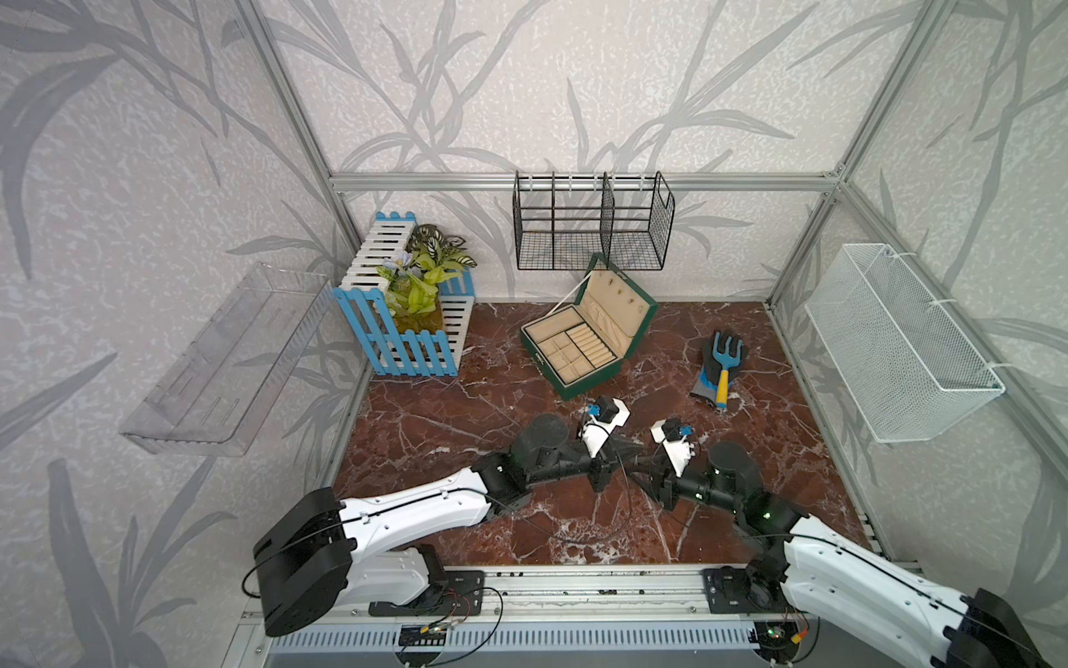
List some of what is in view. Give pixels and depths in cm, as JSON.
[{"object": "green jewelry box beige lining", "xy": [576, 346], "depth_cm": 105.2}, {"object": "blue white picket fence planter", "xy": [362, 295], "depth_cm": 86.4}, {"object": "grey black garden glove", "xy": [705, 390], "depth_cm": 103.0}, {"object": "blue yellow garden fork", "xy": [726, 359], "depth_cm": 107.4}, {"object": "artificial green plant", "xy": [412, 278], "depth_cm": 89.9}]
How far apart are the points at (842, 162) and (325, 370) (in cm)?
130.8
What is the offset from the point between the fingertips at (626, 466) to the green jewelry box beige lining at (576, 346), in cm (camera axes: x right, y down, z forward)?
-8.4, -21.7, 28.3
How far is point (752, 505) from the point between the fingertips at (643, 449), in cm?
18.1
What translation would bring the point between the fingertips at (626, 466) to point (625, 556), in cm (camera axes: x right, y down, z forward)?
0.2, 18.3, 2.4
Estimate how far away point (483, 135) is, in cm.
90.4
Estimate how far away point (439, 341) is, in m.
0.96
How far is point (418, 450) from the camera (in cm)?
93.6
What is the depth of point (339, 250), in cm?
104.1
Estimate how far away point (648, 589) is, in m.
0.77
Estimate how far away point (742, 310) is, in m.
1.21
